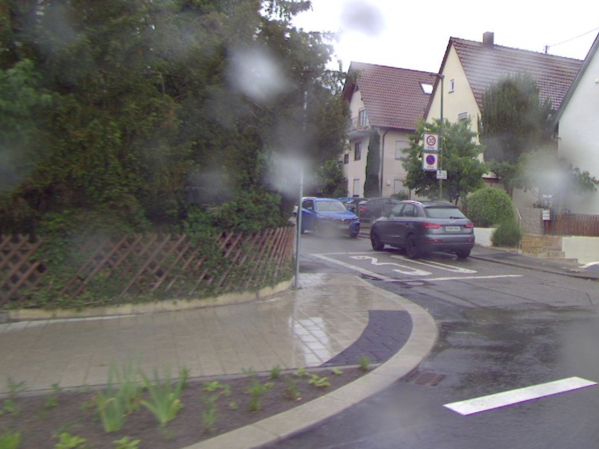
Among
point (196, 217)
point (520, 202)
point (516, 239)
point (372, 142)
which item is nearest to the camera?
point (196, 217)

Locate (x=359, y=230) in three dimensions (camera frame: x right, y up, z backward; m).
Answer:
(2.61, -0.24, -24.81)

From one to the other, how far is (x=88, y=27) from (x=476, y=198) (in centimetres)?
1496

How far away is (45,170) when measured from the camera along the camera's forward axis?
6.83m

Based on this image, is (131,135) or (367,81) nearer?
(131,135)

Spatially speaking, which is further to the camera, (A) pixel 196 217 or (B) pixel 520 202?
(B) pixel 520 202

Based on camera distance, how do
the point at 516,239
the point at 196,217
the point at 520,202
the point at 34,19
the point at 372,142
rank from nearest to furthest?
the point at 34,19
the point at 196,217
the point at 516,239
the point at 520,202
the point at 372,142

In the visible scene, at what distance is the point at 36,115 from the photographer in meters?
6.70

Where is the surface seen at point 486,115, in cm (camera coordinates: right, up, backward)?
(828, 463, -2466)

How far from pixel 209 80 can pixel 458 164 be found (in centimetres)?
1527

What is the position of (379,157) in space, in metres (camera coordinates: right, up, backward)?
(5.95, 4.75, -42.34)

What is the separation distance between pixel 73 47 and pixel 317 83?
126 inches

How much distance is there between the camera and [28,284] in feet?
23.1

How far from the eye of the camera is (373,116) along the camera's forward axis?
1639 inches

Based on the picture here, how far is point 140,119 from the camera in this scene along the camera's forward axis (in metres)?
7.07

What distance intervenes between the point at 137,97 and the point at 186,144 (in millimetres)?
844

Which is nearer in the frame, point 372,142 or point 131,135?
point 131,135

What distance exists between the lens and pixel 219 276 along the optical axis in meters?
7.90

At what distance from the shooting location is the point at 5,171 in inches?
263

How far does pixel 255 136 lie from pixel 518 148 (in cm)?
1699

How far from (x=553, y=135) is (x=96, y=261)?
69.8 ft

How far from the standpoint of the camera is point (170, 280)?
7578 millimetres

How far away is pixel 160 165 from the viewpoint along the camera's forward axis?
730 cm
